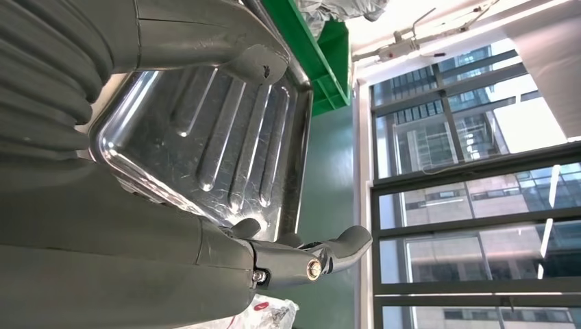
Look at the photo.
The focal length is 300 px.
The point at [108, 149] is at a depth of one hundred seventy-nine millimetres.
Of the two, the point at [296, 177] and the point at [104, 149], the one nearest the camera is the point at [104, 149].
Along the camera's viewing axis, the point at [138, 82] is two hundred four millimetres out.
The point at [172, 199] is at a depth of two hundred nine millimetres.
